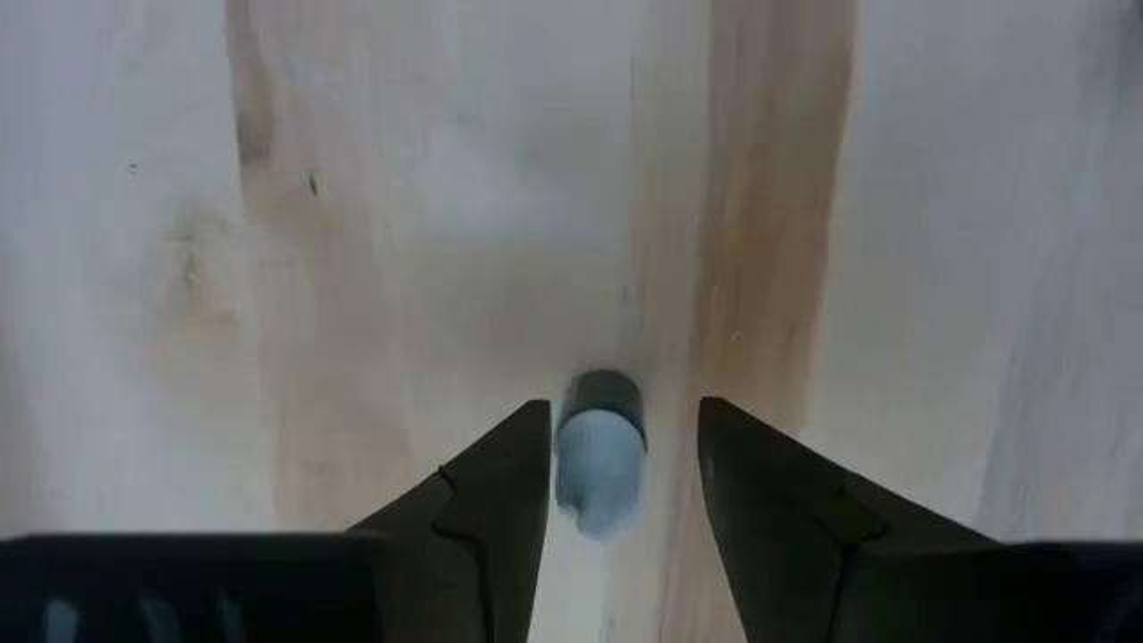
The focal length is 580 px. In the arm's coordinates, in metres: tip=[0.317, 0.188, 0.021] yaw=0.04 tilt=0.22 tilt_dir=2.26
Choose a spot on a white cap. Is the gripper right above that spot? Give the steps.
White cap: pixel (600, 468)
Where the gripper would land: (629, 428)
Gap right in the image ≈ -0.005 m
Gap up in the image ≈ -0.005 m
Image right, in the arm's axes = (cos(yaw), sin(yaw)) = (cos(0.04), sin(0.04)) = (0.999, 0.040)
Image up, in the arm's axes = (-sin(yaw), cos(yaw)) = (-0.040, 0.999)
Move = gap right · image right + gap up · image up = -0.005 · (0.999, 0.040) + (-0.005) · (-0.040, 0.999) = (-0.005, -0.005) m
Target = tip + move = (0.317, 0.188) + (-0.005, -0.005) = (0.312, 0.183) m
Distance to move = √((-0.005)² + (-0.005)²) = 0.007 m
Lined up (within 0.02 m)? 0.007 < 0.02, so yes
